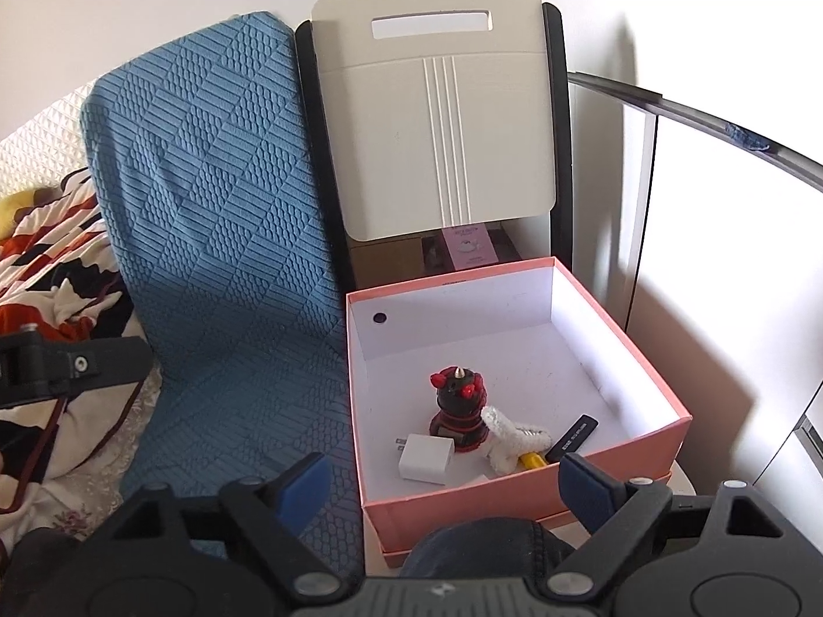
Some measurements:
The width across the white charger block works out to 5.2 cm.
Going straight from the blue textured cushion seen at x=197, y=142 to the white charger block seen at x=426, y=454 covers 49.0 cm.
